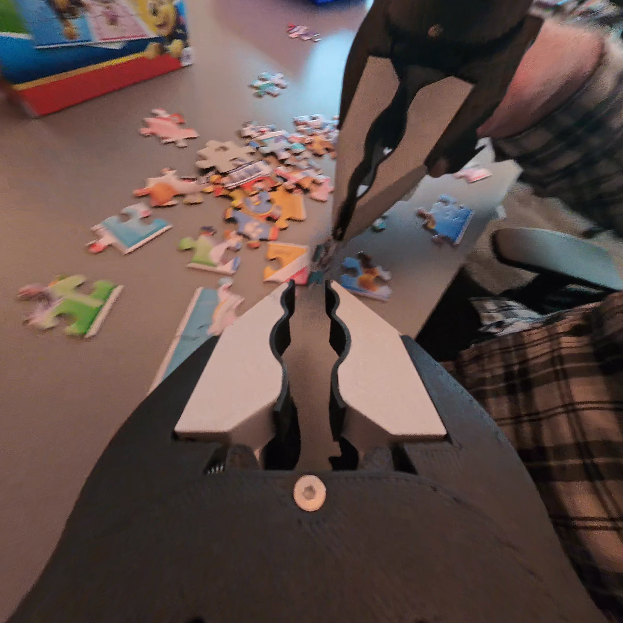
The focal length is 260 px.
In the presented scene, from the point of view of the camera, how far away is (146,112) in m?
0.253

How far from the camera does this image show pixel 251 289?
0.195 m

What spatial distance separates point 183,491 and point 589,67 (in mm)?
319

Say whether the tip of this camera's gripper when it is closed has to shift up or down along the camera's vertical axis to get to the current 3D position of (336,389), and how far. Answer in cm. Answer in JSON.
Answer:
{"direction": "down", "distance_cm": 3.8}

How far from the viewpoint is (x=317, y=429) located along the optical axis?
0.533 ft

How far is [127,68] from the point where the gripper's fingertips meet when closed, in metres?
0.299

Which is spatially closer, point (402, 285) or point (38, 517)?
point (38, 517)

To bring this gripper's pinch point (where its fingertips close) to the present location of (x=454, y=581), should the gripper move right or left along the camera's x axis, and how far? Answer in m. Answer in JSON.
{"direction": "right", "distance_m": 0.021}

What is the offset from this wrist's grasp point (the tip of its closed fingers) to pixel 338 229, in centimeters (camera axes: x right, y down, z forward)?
(1.8, -3.9, 2.3)

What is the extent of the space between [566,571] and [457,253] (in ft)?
0.850

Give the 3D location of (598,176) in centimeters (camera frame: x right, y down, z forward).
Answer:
(26.6, -12.6, 24.2)

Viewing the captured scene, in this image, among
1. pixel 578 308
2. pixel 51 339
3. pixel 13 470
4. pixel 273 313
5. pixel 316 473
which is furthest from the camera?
pixel 578 308

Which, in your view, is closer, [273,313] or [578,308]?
[273,313]

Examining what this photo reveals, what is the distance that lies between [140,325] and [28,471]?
0.085 metres

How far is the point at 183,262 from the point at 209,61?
292 mm

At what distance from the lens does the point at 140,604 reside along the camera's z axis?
0.123 ft

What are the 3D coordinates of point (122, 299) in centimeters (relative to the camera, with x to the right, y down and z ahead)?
(-12.5, -0.8, 17.2)

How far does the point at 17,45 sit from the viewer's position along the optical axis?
7.44 inches

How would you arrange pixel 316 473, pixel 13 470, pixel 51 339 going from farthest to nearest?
pixel 51 339 > pixel 13 470 > pixel 316 473

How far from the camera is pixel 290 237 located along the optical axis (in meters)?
0.225

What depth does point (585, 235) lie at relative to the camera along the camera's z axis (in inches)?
63.03

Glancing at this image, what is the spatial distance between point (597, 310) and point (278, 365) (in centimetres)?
33.2

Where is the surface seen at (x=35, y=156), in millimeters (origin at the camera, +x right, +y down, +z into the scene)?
(-217, -121, 205)

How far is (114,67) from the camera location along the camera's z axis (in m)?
0.243

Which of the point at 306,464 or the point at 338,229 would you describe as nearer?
the point at 306,464

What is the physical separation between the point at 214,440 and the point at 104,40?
348 mm

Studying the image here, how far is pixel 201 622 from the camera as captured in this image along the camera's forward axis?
0.037 metres
